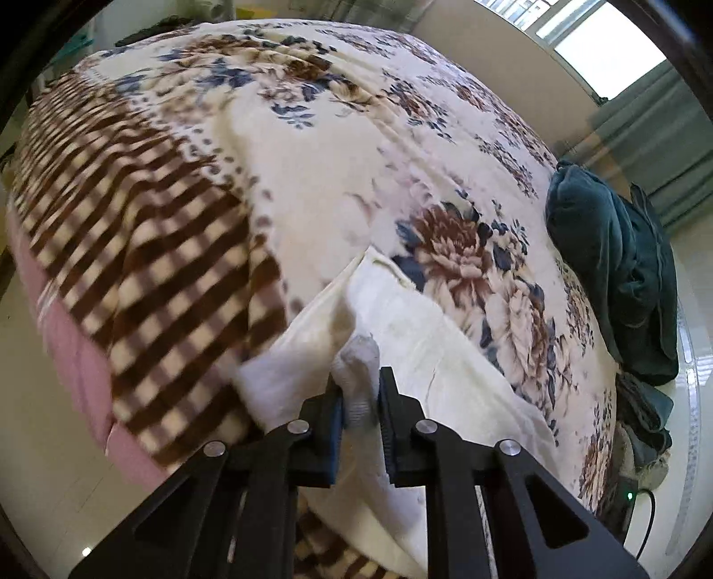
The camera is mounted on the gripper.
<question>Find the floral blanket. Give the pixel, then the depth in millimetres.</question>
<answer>(357, 134), 335 millimeters</answer>
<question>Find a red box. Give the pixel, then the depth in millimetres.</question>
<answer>not in view</answer>
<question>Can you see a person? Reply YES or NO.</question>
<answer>NO</answer>
